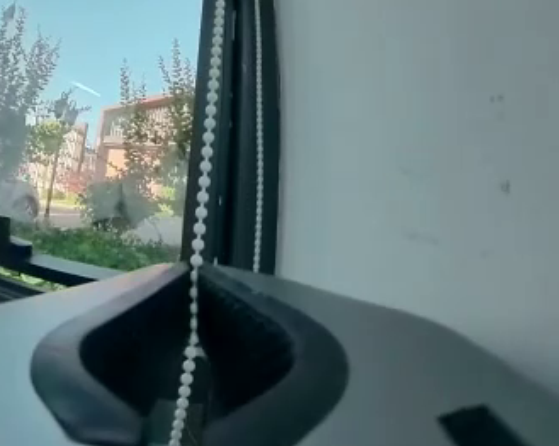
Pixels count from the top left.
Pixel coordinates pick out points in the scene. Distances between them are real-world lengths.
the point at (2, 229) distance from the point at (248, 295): 45 centimetres
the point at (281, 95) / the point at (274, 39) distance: 6 centimetres
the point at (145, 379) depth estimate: 8 centimetres
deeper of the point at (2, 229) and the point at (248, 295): the point at (2, 229)
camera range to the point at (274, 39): 21 centimetres
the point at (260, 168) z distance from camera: 22 centimetres
